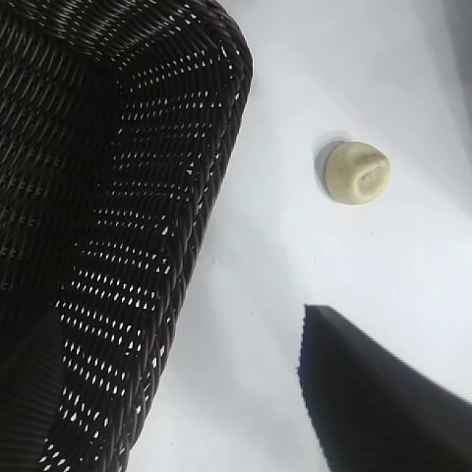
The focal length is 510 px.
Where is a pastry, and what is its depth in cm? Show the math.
Position in the image: (356, 172)
Opposite edges: (324, 173), (389, 173)
Apparent size = 389 - 324 = 65 px
True size ~ 5.4 cm
Distance = focal length * true size / apparent size = 510 * 5.4 / 65 = 42.4 cm
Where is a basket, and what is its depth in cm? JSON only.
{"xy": [13, 196], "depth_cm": 30.5}
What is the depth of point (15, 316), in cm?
30.6
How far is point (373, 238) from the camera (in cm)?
49.2
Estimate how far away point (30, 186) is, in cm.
31.1
